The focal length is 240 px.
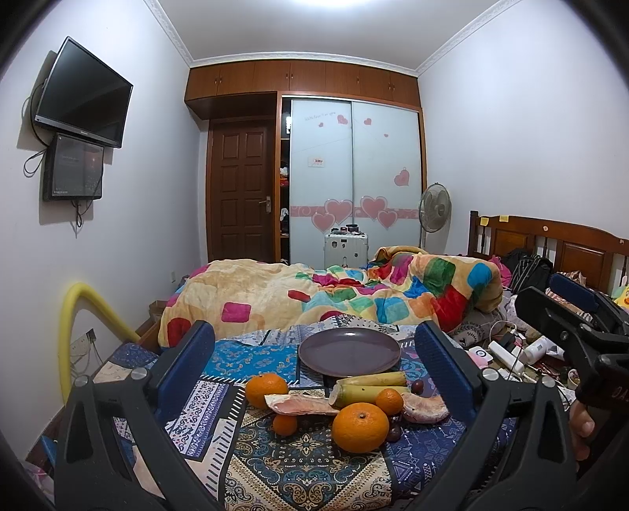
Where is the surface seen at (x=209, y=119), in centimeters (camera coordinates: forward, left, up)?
(250.1, 133.4, 168.8)

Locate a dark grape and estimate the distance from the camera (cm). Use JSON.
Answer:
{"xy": [418, 386], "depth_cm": 31.0}

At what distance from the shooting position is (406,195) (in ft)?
7.555

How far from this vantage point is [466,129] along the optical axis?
152.9cm

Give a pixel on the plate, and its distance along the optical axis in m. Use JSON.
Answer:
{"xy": [349, 351], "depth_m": 0.445}

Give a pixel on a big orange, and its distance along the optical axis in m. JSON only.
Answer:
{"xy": [361, 427], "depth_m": 0.204}

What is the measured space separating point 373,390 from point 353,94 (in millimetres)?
2558

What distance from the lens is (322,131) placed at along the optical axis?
2.144m

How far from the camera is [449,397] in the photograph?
71 millimetres

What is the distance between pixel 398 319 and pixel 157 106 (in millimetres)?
2236

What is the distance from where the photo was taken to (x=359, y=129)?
7.085ft

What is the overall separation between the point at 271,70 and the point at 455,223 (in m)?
2.339

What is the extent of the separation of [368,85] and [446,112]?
34.27 inches

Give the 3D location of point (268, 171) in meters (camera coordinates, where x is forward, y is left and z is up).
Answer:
(2.687, 0.552, 0.956)

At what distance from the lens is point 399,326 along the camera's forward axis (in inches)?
27.39

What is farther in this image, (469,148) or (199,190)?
(199,190)

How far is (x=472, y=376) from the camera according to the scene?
6.5 centimetres

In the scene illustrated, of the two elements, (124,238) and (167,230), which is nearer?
(124,238)

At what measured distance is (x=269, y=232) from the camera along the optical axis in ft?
9.087

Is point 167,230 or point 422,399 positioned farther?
point 167,230

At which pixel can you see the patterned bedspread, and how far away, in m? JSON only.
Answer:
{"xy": [252, 358], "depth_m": 0.426}
